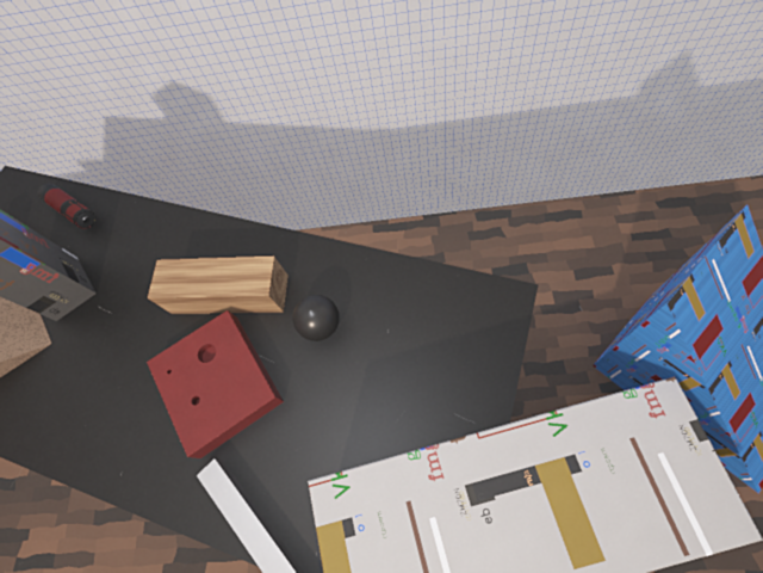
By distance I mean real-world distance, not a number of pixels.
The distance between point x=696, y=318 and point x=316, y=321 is 259 mm.
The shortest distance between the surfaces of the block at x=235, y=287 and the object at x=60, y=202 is 131 mm.
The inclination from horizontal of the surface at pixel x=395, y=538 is 0°.
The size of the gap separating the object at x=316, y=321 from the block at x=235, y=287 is 20 mm.
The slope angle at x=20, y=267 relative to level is 90°.
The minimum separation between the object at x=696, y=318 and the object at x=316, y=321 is 210 mm.
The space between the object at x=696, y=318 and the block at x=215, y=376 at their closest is 256 mm.
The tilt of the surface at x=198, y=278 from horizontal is 0°.
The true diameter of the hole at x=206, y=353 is 17 mm.
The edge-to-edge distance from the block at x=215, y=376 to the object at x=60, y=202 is 191 mm.
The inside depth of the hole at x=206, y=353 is 9 mm.
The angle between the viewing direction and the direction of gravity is 25°.
